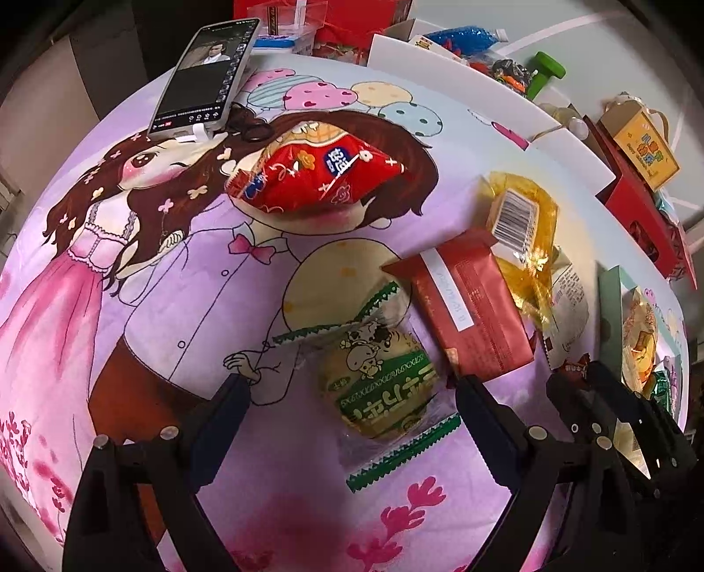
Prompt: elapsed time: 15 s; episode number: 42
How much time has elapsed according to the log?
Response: The elapsed time is 15 seconds.

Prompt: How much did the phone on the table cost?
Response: The photo can't tell us what the phone cost.

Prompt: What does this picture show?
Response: Several wrapped snack packets and a phone lie on a table covered with a cartoon-printed cloth, with black gripper parts in the foreground.

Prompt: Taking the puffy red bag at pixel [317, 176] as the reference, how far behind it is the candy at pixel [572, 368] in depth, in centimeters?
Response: ~2.5 centimeters

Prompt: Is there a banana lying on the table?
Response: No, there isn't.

